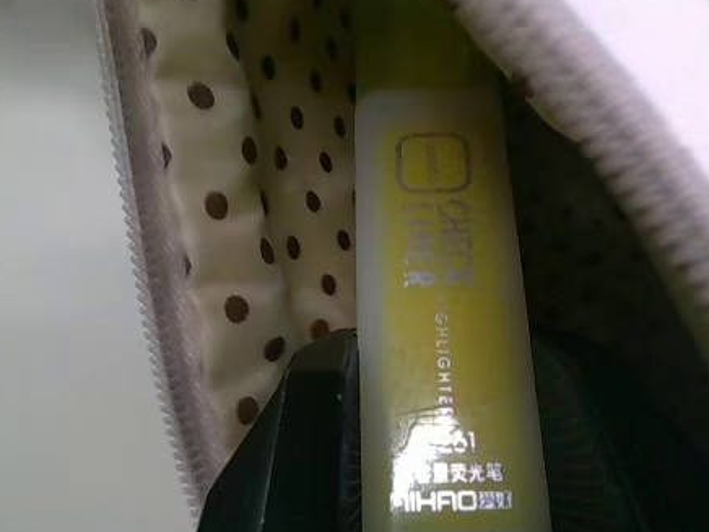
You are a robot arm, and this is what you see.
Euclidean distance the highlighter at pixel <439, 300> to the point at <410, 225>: 1 cm
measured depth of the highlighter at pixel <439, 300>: 8 cm
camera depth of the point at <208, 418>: 8 cm
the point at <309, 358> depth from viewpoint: 8 cm
